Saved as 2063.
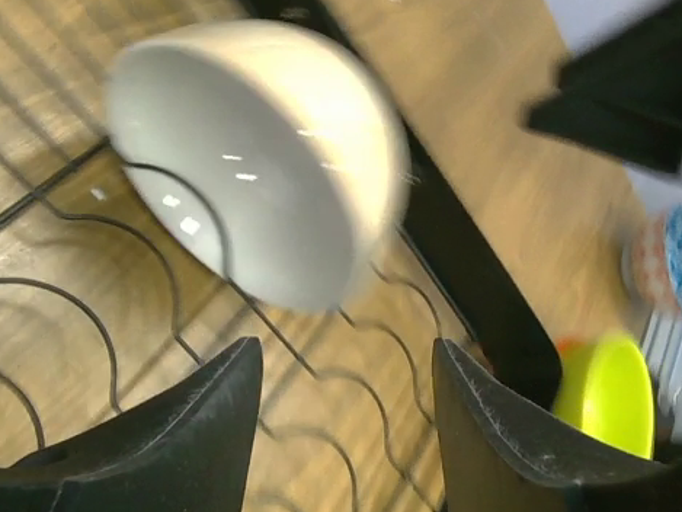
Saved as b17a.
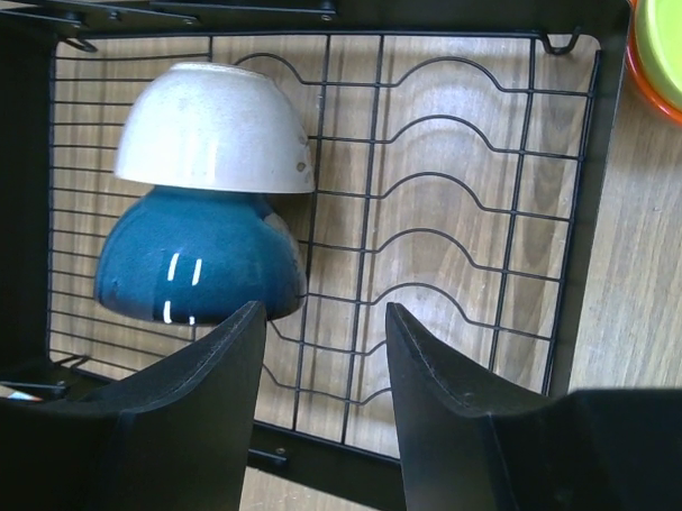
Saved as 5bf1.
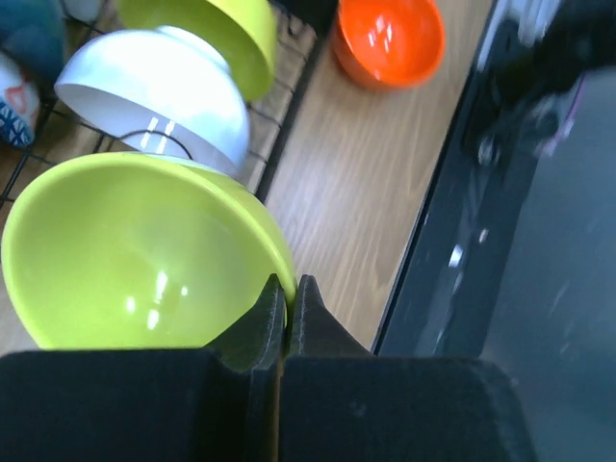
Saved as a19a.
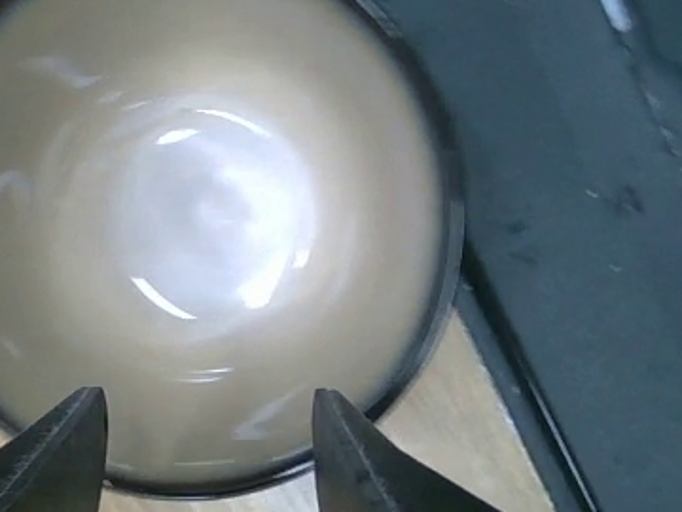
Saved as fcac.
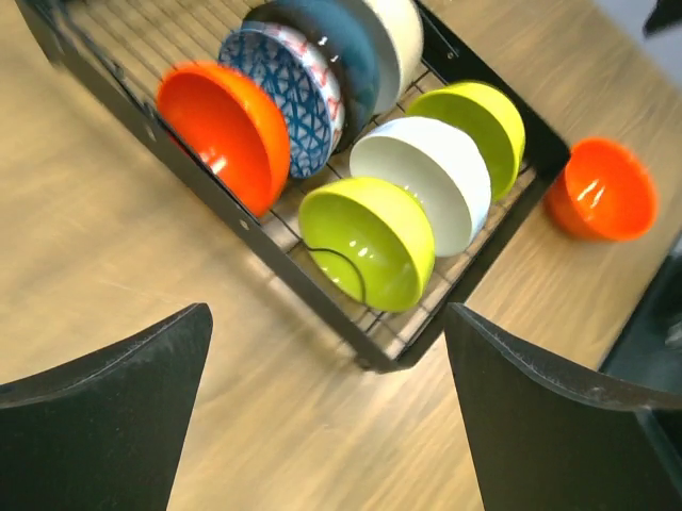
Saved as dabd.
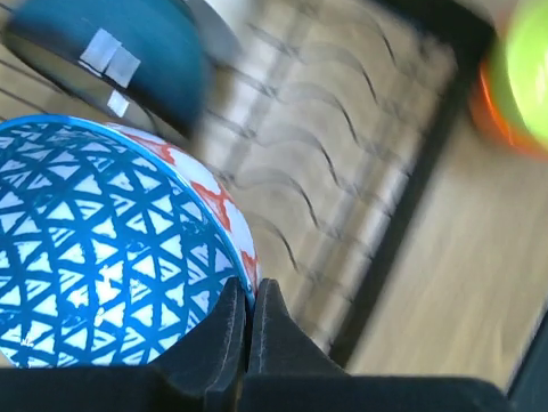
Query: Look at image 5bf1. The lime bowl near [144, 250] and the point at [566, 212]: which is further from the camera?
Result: Comparing the point at [566, 212] and the lime bowl near [144, 250], the more distant object is the point at [566, 212].
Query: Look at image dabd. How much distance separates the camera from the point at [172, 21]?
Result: The scene depth at the point at [172, 21] is 9.5 in.
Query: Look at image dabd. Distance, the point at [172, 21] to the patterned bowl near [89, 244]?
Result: The point at [172, 21] and the patterned bowl near [89, 244] are 5.2 in apart.
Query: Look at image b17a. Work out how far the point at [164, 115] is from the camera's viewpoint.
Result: The distance between the camera and the point at [164, 115] comes out to 8.6 in.
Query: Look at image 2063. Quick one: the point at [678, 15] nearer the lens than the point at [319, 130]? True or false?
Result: False
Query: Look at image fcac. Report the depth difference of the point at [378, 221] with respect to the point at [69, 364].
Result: Depth-wise, the point at [378, 221] exceeds the point at [69, 364] by 8.6 in.
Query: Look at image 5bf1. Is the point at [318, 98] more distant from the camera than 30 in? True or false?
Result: False
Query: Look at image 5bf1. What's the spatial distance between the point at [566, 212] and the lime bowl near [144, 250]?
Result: In the real scene, the point at [566, 212] and the lime bowl near [144, 250] are separated by 20.4 in, point to point.
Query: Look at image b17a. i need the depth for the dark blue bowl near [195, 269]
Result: The photo places the dark blue bowl near [195, 269] at a depth of 8.6 in.
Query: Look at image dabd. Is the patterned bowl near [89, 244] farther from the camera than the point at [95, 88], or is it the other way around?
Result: From the camera's viewpoint, the farther of the patterned bowl near [89, 244] and the point at [95, 88] is the point at [95, 88].
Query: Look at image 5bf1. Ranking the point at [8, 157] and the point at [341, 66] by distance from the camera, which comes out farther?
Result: Comparing the point at [341, 66] and the point at [8, 157], the more distant object is the point at [341, 66].
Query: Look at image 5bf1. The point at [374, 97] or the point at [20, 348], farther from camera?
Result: When the point at [374, 97] and the point at [20, 348] are compared by camera distance, the farther is the point at [374, 97].
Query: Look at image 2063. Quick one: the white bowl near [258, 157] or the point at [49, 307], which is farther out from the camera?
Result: Measured from the camera, the farther of the point at [49, 307] and the white bowl near [258, 157] is the point at [49, 307].
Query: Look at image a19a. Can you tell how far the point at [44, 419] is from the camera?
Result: Relative to the camera, the point at [44, 419] sits at a depth of 4.6 in.
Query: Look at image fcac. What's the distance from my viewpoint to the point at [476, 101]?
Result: Looking through the camera, the point at [476, 101] is about 12.4 in away.
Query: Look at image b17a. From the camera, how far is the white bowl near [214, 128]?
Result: From the lens, the white bowl near [214, 128] is about 8.5 in away.
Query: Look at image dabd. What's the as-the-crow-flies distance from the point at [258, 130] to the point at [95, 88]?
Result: The segment joining the point at [258, 130] and the point at [95, 88] has a length of 4.7 in.
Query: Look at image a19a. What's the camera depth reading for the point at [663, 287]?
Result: The depth of the point at [663, 287] is 8.8 in.
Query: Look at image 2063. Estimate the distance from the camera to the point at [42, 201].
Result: The point at [42, 201] sits 9.3 in from the camera.
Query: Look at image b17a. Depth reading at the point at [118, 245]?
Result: The estimated depth of the point at [118, 245] from the camera is 8.9 in.
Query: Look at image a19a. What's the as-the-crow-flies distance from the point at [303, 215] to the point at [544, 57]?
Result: The segment joining the point at [303, 215] and the point at [544, 57] has a length of 3.1 in.
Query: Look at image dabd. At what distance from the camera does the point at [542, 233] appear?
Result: Looking through the camera, the point at [542, 233] is about 15.0 in away.
